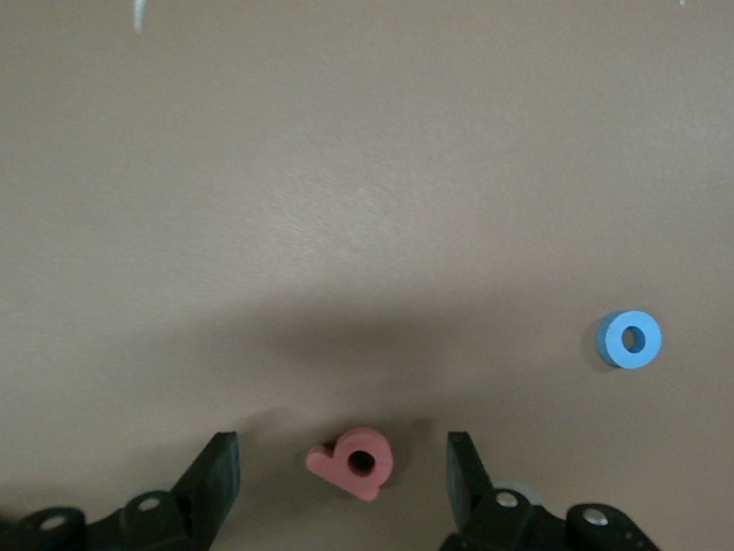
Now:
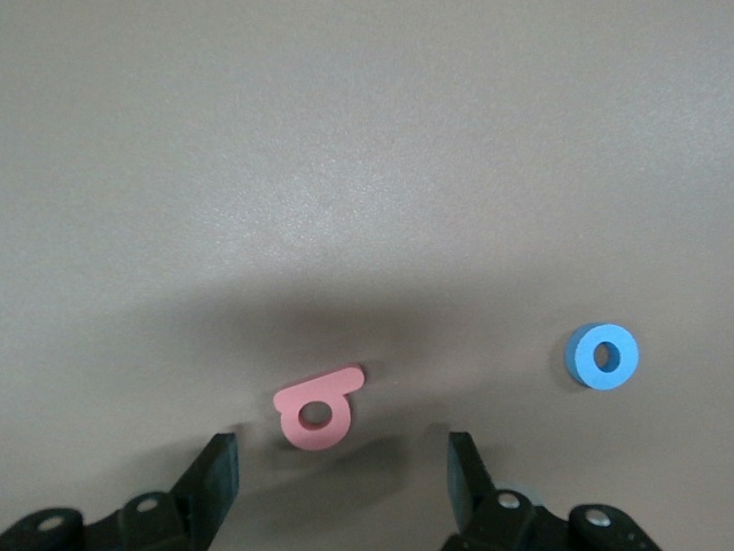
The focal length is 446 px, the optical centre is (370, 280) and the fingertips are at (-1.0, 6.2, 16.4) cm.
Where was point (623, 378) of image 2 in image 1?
[648, 357]
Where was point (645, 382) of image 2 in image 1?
[668, 362]
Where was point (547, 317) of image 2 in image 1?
[578, 307]
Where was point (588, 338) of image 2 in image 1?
[616, 323]
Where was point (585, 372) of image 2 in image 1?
[615, 353]
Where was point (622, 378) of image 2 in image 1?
[647, 358]
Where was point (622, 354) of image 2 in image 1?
[646, 337]
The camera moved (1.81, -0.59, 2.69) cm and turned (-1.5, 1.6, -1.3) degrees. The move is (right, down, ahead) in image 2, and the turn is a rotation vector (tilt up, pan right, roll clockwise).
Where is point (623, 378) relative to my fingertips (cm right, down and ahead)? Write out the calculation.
Same point in image 1: (648, 357)
Lens distortion: small
With the camera's turn undone = (648, 357) rotated by (1.5, -1.6, 1.3) degrees = (628, 350)
Parallax in y = 350 - 378 = -28 px
Pixels from centre = 350 - 280 = 70 px
Depth = (focal length * move down - pixels from centre * move ahead) / parallax = (446 * (-0.59) - 70 * 2.69) / (-28) = (-263.14 - 188.3) / (-28) = -451.44 / (-28) = 16.1 cm
Right of the camera = (x - centre x) * depth / focal length = (623 - 370) * 16.1 / 446 = 9.1 cm
Down from the camera = (y - centre y) * depth / focal length = (378 - 280) * 16.1 / 446 = 3.5 cm
Offset = (right, down, depth) - fingertips = (9.1, 3.5, 16.1) - (-1.0, 6.2, 16.4) = (10.1, -2.7, -0.3) cm
Between the fingers? no
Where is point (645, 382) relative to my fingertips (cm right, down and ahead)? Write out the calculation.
Same point in image 1: (668, 362)
Lens distortion: small
With the camera's turn undone = (668, 362) rotated by (1.5, -1.6, 1.3) degrees = (647, 355)
Parallax in y = 355 - 382 = -27 px
Pixels from centre = 355 - 280 = 75 px
Depth = (focal length * move down - pixels from centre * move ahead) / parallax = (446 * (-0.59) - 75 * 2.69) / (-27) = (-263.14 - 201.75) / (-27) = -464.89 / (-27) = 17.2 cm
Right of the camera = (x - centre x) * depth / focal length = (645 - 370) * 17.2 / 446 = 10.6 cm
Down from the camera = (y - centre y) * depth / focal length = (382 - 280) * 17.2 / 446 = 3.9 cm
Offset = (right, down, depth) - fingertips = (10.6, 3.9, 17.2) - (-1.0, 6.2, 16.4) = (11.6, -2.3, 0.8) cm
Between the fingers? no
